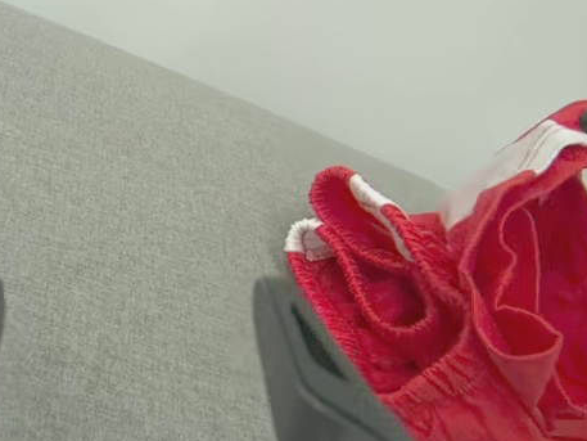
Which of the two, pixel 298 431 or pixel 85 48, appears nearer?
pixel 298 431

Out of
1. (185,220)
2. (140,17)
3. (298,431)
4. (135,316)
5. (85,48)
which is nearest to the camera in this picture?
(298,431)

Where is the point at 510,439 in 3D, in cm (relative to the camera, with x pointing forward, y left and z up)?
(23.6, -7.2, -7.5)

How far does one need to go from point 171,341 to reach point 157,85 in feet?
0.70

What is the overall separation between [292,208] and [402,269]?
0.281ft

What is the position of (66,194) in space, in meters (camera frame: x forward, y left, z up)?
(0.236, 0.087, 0.011)

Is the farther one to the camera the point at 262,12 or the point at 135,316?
the point at 262,12

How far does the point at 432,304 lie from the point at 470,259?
2.0 centimetres

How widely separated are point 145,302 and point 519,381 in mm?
123

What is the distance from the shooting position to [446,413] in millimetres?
229

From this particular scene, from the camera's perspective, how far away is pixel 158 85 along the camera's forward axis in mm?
380

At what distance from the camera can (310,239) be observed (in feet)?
0.91

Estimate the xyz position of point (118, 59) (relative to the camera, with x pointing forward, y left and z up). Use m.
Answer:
(0.378, 0.104, 0.100)

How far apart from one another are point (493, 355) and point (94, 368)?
0.414 feet

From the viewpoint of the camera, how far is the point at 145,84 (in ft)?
1.21

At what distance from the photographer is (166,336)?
0.699ft

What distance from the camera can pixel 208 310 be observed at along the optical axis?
23.5 centimetres

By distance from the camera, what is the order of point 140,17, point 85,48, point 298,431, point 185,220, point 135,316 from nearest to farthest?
1. point 298,431
2. point 135,316
3. point 185,220
4. point 85,48
5. point 140,17

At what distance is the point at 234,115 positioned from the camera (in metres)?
0.41

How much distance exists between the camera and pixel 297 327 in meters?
0.10

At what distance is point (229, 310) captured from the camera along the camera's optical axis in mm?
243

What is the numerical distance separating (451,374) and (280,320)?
0.14 meters

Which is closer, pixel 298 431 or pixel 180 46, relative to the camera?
pixel 298 431
